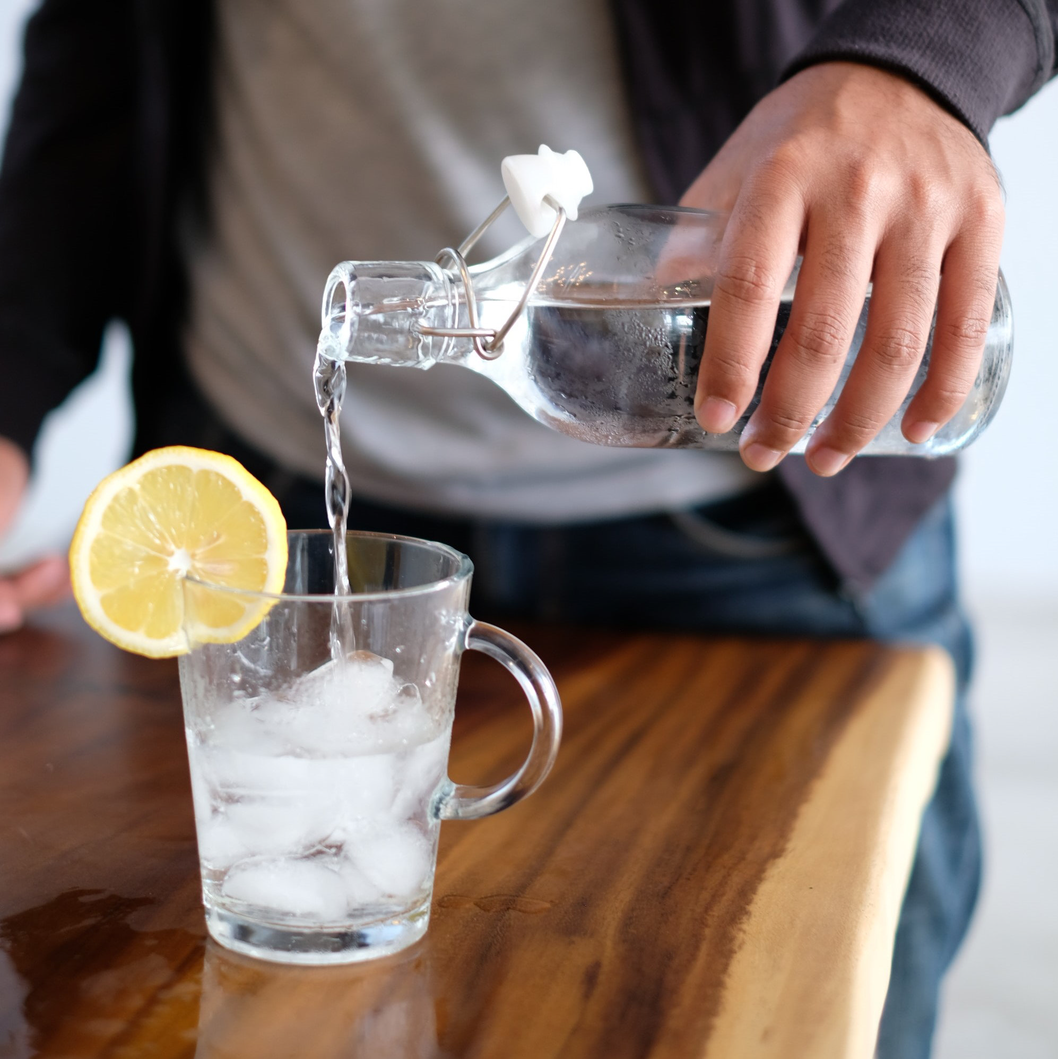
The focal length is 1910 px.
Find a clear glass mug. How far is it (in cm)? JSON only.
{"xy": [339, 747], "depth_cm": 50.8}
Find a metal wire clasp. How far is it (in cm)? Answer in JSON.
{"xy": [458, 258], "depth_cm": 56.1}
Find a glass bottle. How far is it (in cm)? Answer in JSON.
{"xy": [600, 330], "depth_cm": 58.0}
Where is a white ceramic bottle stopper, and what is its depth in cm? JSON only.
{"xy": [543, 183], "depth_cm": 54.2}
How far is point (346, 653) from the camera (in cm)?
51.4
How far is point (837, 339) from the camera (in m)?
0.538
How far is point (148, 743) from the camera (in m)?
0.662
